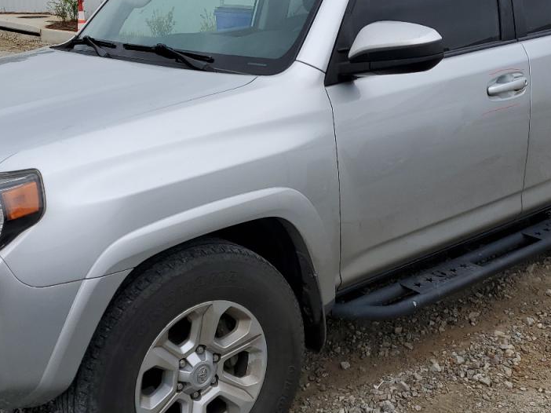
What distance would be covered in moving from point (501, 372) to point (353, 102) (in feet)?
4.95

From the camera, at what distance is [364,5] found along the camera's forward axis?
3004mm

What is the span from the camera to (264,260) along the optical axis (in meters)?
2.65

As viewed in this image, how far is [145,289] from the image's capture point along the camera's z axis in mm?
2309

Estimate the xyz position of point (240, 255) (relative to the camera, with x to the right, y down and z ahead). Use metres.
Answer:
(-0.11, 0.16, 2.53)

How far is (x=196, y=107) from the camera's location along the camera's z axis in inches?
98.7

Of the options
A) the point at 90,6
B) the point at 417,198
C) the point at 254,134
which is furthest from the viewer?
the point at 90,6

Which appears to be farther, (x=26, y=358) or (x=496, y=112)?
(x=496, y=112)

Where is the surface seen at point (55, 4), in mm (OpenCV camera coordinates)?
(-5204, -4777, 17907)

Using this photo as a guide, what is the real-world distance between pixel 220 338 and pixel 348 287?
0.66 meters

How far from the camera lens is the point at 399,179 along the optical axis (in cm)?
301

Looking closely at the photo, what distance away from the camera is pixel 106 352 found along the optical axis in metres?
2.27

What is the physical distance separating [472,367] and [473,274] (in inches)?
18.6

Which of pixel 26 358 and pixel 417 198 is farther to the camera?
pixel 417 198

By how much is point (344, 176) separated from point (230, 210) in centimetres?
54

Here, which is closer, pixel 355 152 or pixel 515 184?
pixel 355 152

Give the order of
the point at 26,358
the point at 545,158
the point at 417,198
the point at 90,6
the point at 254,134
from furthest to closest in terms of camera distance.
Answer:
the point at 90,6 > the point at 545,158 > the point at 417,198 > the point at 254,134 > the point at 26,358

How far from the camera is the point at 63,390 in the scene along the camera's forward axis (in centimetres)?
226

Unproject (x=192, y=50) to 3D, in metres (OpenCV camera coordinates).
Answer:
(-0.33, -0.62, 3.06)

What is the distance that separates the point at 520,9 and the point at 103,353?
249cm

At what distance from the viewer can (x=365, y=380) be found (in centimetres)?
345

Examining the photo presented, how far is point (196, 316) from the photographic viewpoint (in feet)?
8.20

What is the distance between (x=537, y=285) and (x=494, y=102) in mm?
1486
